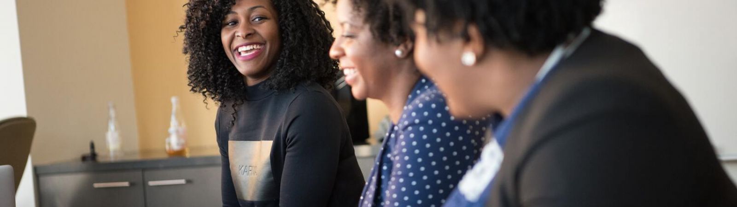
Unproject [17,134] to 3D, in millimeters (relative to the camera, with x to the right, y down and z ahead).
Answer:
(-1370, 121, 3000)

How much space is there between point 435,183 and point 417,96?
0.55 feet

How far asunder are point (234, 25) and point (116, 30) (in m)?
2.13

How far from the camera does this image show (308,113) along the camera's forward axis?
1706mm

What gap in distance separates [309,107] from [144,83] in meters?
2.45

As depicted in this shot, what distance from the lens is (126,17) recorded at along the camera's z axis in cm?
391

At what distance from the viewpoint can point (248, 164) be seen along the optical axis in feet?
6.08

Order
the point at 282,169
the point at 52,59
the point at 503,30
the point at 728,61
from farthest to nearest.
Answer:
the point at 52,59 → the point at 728,61 → the point at 282,169 → the point at 503,30

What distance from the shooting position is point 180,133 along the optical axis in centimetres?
339

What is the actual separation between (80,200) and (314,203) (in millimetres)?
2017

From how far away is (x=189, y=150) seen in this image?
3.54 m

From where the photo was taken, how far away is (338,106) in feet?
5.80

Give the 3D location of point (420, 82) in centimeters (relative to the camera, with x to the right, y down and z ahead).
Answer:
(8, -3, 120)

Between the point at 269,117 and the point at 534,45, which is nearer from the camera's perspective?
the point at 534,45

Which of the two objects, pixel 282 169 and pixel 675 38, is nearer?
pixel 282 169

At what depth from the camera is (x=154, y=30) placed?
12.7 feet

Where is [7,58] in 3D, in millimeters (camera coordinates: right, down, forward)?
(-1562, -196, 3320)

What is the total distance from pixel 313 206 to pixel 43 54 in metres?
2.26

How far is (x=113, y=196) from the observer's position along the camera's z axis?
3.28 m

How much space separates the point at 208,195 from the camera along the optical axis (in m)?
3.13

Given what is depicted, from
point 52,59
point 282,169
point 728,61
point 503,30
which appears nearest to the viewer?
point 503,30

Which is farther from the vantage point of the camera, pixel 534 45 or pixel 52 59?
pixel 52 59

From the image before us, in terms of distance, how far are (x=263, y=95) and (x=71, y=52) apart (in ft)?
6.76
